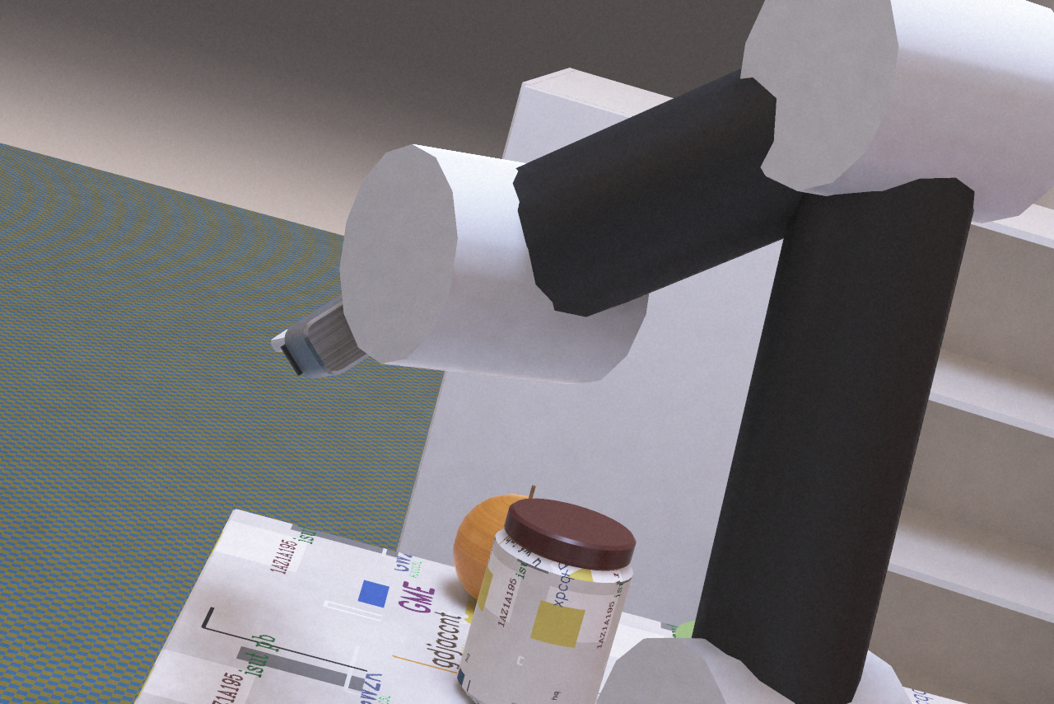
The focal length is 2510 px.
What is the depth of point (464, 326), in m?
1.031
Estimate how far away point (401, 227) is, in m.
1.053
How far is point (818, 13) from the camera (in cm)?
97.2
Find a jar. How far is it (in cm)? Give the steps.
Pixel: (547, 606)
Endpoints: (480, 591), (616, 629)
Size in the image = sqrt((616 - 480)^2 + (629 - 591)^2) = 141 px
True size: about 7.9 cm
Distance from the camera = focal length * true size / size in the image = 2510 * 7.9 / 141 = 140.6 cm
